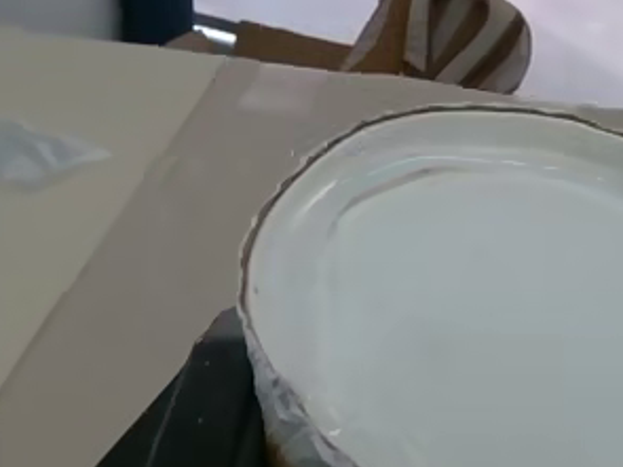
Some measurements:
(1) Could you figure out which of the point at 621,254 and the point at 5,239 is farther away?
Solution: The point at 5,239.
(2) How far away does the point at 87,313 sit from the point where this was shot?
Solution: Approx. 44.8 centimetres.
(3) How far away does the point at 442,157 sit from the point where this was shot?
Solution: Approx. 8.4 centimetres.
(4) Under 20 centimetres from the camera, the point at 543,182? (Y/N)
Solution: Y.
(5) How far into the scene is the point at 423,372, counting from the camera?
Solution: Approx. 6.6 centimetres.
